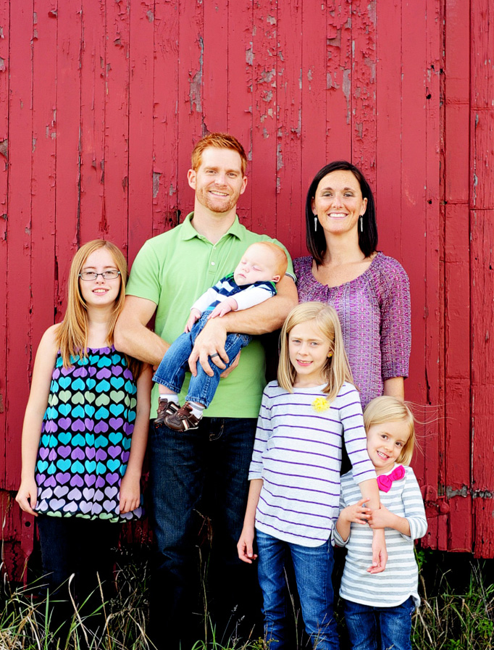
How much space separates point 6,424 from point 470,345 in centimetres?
250

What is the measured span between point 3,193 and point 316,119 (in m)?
1.68

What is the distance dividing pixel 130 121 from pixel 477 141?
1.84 metres

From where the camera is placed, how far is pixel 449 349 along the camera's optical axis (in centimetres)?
332

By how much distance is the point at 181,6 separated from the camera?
3.40 metres

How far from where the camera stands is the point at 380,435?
8.12 ft

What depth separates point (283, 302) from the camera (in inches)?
106

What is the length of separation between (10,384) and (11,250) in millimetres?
705

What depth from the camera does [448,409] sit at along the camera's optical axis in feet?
10.8

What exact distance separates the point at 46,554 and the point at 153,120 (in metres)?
2.19

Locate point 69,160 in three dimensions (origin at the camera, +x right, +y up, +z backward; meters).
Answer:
(-0.93, 0.86, -3.41)

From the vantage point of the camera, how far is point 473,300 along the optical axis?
3.33 metres

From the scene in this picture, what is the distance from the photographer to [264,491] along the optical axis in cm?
253

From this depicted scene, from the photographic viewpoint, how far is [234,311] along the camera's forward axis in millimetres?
2617

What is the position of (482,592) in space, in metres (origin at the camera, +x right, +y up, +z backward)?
(1.21, -1.37, -3.12)

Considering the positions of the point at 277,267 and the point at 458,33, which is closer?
the point at 277,267

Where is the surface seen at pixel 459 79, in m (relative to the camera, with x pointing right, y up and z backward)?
(1.13, 1.30, -3.37)

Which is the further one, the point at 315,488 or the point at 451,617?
the point at 451,617

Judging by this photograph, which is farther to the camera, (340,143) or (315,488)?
(340,143)

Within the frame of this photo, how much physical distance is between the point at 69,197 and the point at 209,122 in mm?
835

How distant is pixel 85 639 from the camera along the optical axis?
2.70 metres
